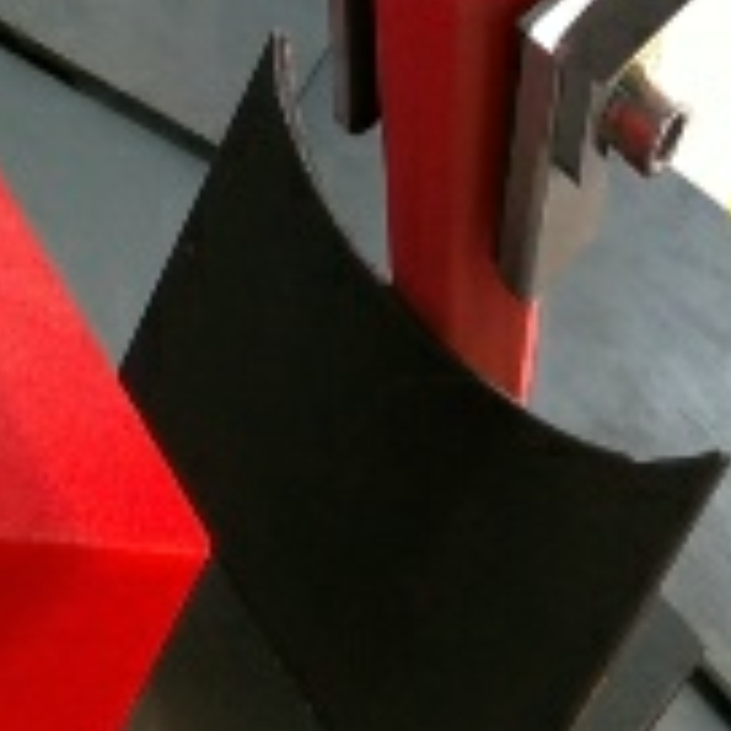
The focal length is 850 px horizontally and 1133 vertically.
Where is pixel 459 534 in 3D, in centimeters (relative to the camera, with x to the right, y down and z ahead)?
(1.7, 2.3, 15.0)

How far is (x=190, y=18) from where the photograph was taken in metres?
0.456

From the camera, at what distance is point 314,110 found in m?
0.526

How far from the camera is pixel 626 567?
0.133m

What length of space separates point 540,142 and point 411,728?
3.24 inches

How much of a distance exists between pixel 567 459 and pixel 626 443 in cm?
26.3

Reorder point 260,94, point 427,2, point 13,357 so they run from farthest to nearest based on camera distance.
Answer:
1. point 260,94
2. point 427,2
3. point 13,357

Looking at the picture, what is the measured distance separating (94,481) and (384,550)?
0.316 ft

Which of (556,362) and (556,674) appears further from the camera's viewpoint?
(556,362)

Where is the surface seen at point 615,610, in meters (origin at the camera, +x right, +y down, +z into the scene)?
(0.040, 0.029, 0.134)

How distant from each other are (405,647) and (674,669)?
0.099 m

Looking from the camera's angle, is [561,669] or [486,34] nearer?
[486,34]

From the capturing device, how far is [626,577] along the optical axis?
13.3 cm

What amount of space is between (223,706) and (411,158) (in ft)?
0.255

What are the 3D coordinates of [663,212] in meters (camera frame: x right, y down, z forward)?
(0.171, -0.066, 0.473)

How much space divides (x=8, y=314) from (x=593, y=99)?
7.2 centimetres

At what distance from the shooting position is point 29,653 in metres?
0.062

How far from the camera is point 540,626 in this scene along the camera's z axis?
0.140 meters

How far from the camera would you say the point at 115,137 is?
15.09 inches

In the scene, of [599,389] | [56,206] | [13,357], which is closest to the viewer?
[13,357]

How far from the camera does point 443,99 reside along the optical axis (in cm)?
12.2

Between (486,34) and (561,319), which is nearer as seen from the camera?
(486,34)

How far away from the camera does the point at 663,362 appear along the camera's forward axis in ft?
1.356
